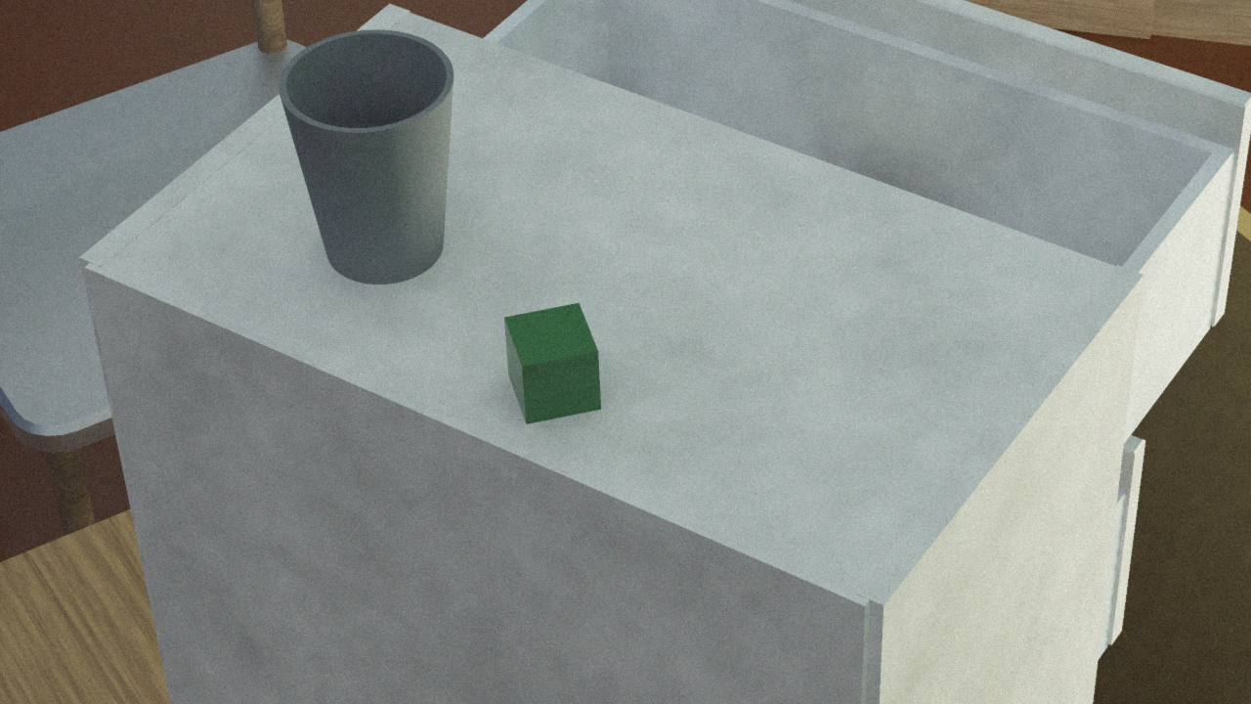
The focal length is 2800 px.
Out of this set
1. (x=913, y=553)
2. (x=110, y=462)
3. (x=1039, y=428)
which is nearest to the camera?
(x=913, y=553)

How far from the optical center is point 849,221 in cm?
122.8

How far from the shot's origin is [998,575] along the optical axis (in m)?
1.166

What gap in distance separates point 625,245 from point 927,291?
5.23 inches

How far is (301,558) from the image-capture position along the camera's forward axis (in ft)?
4.133

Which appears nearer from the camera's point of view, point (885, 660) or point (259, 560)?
point (885, 660)

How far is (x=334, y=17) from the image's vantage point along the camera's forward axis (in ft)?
11.597

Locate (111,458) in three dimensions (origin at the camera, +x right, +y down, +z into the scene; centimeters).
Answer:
(-53.8, 11.1, 293.5)

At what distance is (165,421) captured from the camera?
4.123 ft

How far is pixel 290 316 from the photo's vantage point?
1.191 metres

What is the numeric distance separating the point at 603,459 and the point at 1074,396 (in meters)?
0.204

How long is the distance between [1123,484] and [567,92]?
0.334 m

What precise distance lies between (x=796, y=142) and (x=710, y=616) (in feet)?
1.389

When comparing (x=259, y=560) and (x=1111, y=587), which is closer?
(x=259, y=560)

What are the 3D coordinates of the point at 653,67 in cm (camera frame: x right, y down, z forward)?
(1.5, -15.2, 150.1)

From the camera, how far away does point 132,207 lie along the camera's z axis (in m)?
2.506

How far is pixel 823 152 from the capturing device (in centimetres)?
146.6

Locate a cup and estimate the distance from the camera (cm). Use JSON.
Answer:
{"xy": [373, 168], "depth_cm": 115.4}
